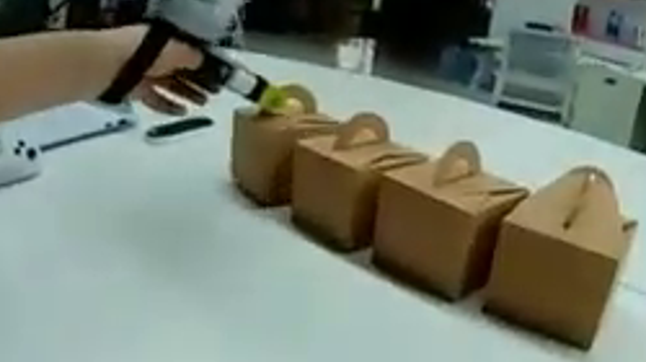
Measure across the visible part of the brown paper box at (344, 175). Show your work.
Real size ≈ 12.8 cm
Opposite edges: (308, 229), (381, 122)
Apparent size = √((381 − 308)² + (229 − 122)²) = 130 px
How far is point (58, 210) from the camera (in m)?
0.51
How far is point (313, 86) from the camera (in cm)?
120.5
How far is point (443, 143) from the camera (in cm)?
89.5
